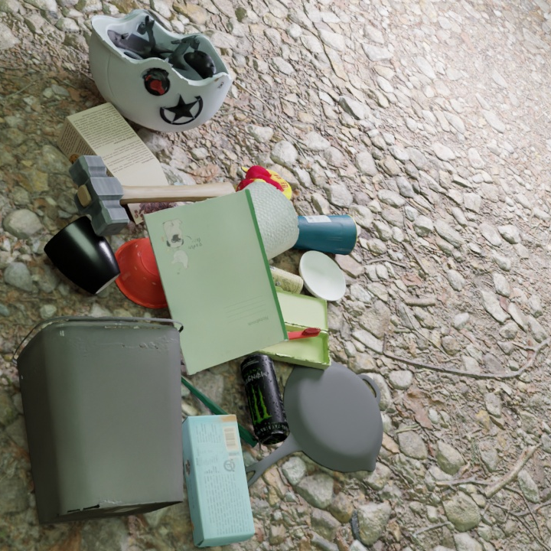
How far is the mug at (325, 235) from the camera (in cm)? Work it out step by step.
Opposite edges: (298, 228), (357, 236)
Actual size ≈ 11.1 cm
Size in pixels = √((357 - 298)² + (236 - 228)²) = 60 px
Focal length ≈ 700 px
Distance = focal length · actual size / size in pixels = 700 · 11.1 / 60 = 129.5 cm
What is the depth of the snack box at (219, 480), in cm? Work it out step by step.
Opposite edges: (208, 415), (225, 545)
Actual size ≈ 18.4 cm
Size in pixels = √((225 - 208)² + (545 - 415)²) = 131 px
Distance = focal length · actual size / size in pixels = 700 · 18.4 / 131 = 98.3 cm
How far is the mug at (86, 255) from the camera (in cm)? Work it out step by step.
Opposite edges: (61, 229), (108, 284)
Actual size ≈ 11.1 cm
Size in pixels = √((108 - 61)² + (284 - 229)²) = 72 px
Distance = focal length · actual size / size in pixels = 700 · 11.1 / 72 = 107.9 cm
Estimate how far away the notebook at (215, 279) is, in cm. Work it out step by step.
Opposite edges: (198, 202), (239, 357)
Actual size ≈ 24.9 cm
Size in pixels = √((239 - 198)² + (357 - 202)²) = 160 px
Distance = focal length · actual size / size in pixels = 700 · 24.9 / 160 = 108.9 cm
